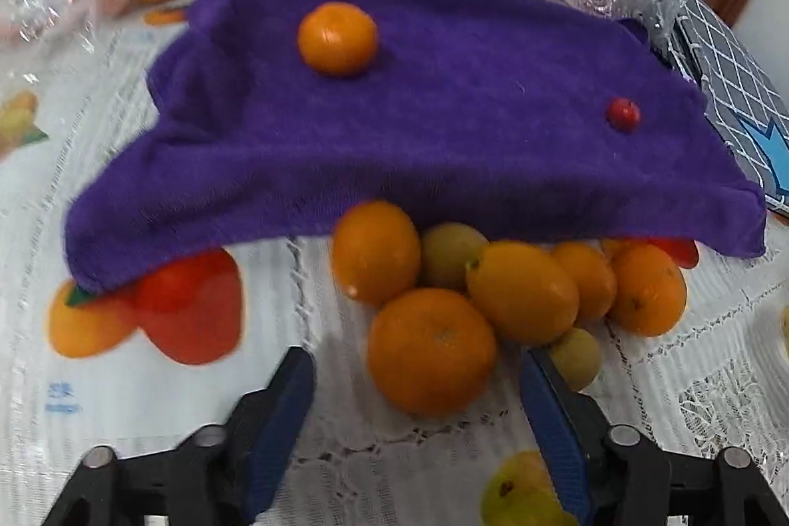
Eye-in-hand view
Q: If the photo were rotated 90 degrees counterclockwise, would the large orange at 431,351 appear below or above the small red fruit at 624,115? Answer in JSON.
A: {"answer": "below"}
Q: The arm must reach the large orange at 431,351, starting from the small red fruit at 624,115; which direction across the image is that, right or left? Answer in JSON.
A: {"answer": "left"}
Q: To get the small red fruit at 624,115 sharp after focusing on the large orange at 431,351, would the focus have to move farther out? Answer in JSON.
A: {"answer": "yes"}
